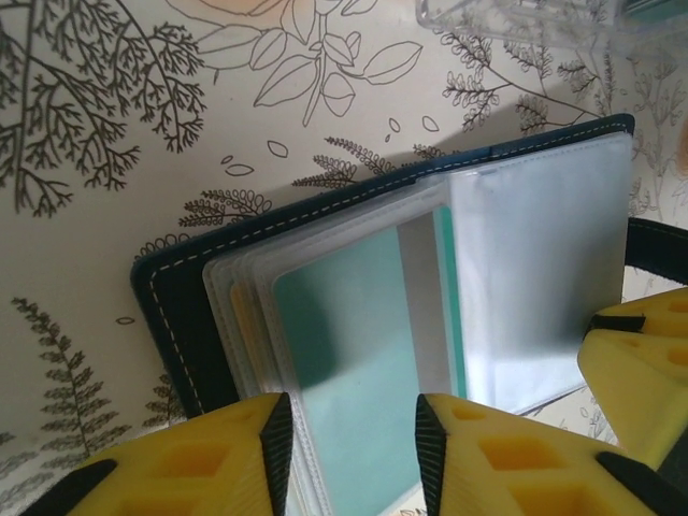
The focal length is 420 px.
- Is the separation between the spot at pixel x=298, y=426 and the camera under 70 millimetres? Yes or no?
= no
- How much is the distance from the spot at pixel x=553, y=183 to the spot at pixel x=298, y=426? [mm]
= 102
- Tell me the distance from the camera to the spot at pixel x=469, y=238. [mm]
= 119
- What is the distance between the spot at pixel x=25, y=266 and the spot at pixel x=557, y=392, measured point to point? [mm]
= 170
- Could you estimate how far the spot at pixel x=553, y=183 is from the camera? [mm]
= 127
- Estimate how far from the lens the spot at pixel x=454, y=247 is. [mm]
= 117
